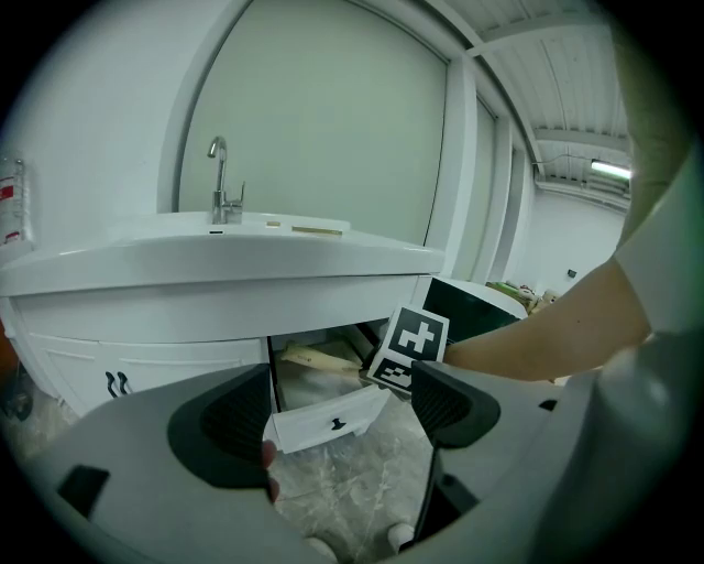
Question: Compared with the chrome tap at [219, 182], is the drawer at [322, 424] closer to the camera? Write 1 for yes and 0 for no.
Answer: 1

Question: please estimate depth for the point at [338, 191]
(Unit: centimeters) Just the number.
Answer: 76.2

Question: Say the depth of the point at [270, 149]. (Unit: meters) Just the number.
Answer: 0.551

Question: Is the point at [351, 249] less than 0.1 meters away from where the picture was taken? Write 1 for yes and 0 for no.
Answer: 0

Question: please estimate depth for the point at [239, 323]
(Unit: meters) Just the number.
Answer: 0.186

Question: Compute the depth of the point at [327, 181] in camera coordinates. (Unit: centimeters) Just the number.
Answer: 71.9

